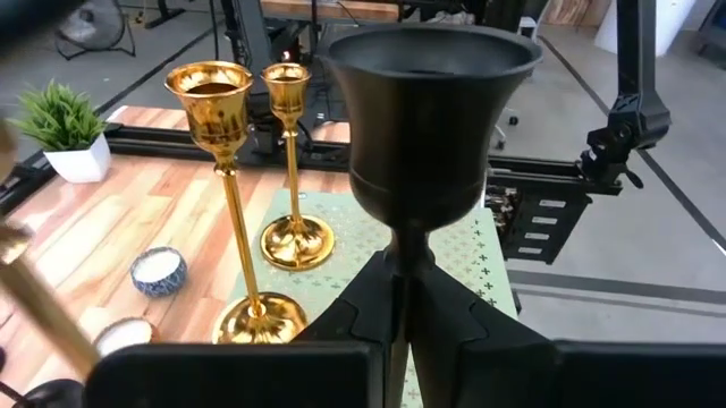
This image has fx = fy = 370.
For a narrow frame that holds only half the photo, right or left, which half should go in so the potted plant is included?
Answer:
left
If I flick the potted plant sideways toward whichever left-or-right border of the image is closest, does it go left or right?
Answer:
left
